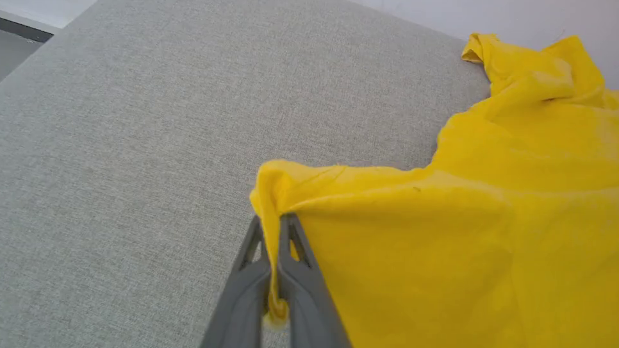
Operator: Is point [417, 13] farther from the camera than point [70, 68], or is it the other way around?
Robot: Point [417, 13] is the farther one.
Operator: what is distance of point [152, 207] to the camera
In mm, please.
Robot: Point [152, 207] sits about 185 mm away.
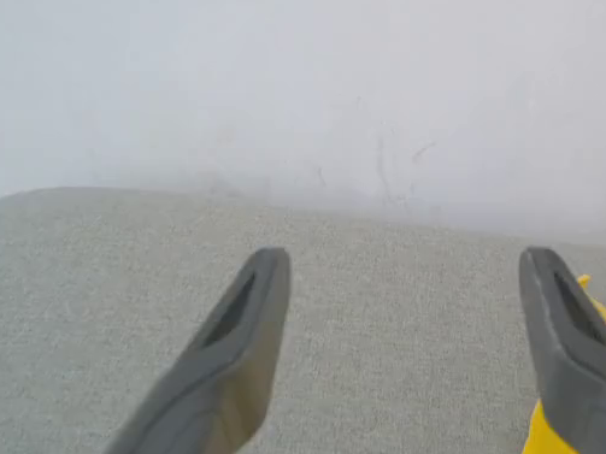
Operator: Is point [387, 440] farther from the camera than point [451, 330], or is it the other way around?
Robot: Point [451, 330] is the farther one.
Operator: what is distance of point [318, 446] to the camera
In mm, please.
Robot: Point [318, 446] sits about 288 mm away.
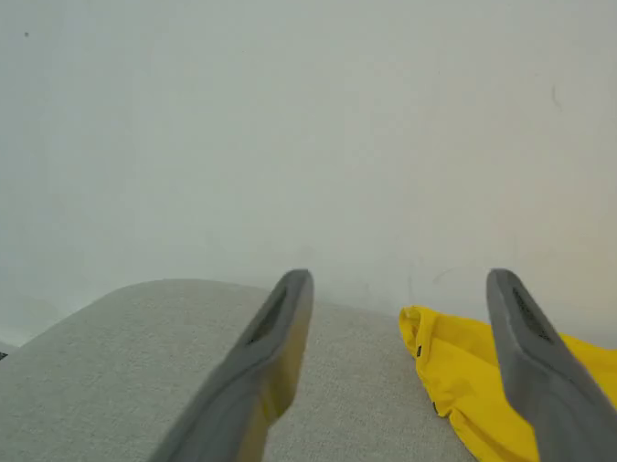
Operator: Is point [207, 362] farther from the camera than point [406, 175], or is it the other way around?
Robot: Point [406, 175] is the farther one.
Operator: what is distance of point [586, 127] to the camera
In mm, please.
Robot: Point [586, 127] sits about 415 mm away.
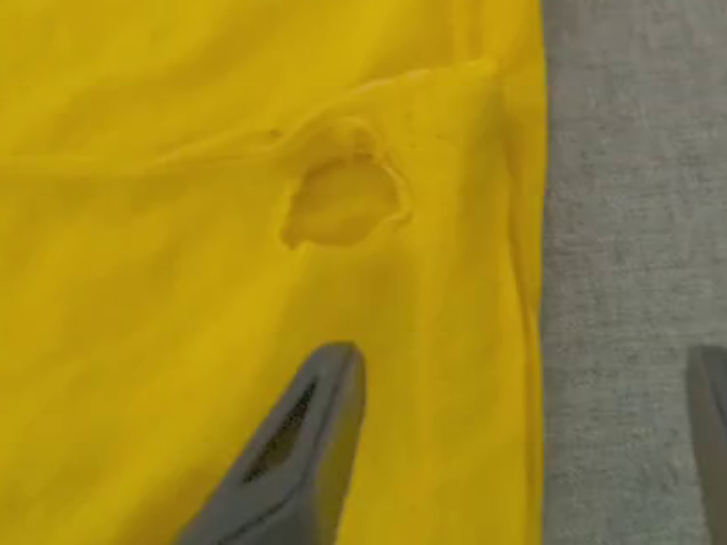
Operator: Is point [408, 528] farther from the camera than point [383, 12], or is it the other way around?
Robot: Point [383, 12] is the farther one.
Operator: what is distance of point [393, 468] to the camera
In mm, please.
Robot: Point [393, 468] sits about 128 mm away.
